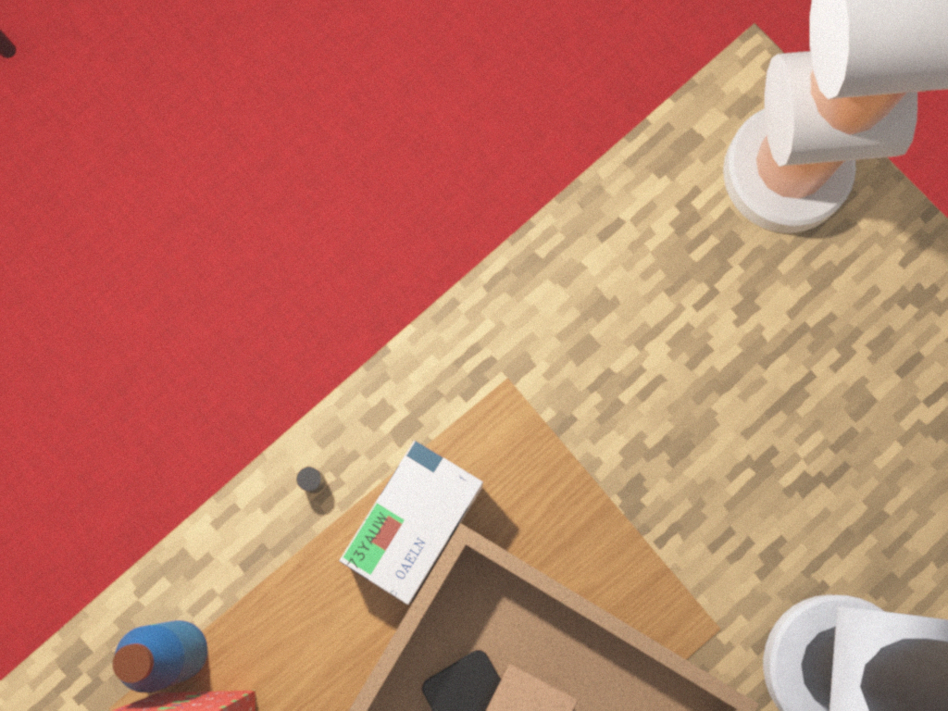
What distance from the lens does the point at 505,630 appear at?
118.0cm

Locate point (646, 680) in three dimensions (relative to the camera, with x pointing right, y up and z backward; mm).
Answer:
(159, -299, -1173)

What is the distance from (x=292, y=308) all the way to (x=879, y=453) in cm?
107.7

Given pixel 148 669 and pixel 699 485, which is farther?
pixel 699 485

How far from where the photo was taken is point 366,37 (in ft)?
6.923

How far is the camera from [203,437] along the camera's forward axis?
200.1 cm

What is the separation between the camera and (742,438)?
1.214 m

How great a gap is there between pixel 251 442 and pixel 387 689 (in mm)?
887

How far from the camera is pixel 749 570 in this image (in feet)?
3.915

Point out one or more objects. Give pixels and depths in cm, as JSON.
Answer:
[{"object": "bottle", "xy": [159, 655], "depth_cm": 104.5}, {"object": "cylinder", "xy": [310, 480], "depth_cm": 117.0}]

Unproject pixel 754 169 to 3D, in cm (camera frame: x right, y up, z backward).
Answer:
(26.8, 17.8, -122.1)

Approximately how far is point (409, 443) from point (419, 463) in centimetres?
7.8

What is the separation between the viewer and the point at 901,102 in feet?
3.373

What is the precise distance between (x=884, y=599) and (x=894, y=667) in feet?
0.964

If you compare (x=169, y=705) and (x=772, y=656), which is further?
(x=772, y=656)

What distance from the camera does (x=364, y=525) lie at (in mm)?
1128

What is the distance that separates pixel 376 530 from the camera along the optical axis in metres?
1.128

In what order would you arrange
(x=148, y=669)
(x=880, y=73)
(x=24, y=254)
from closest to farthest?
(x=880, y=73) → (x=148, y=669) → (x=24, y=254)
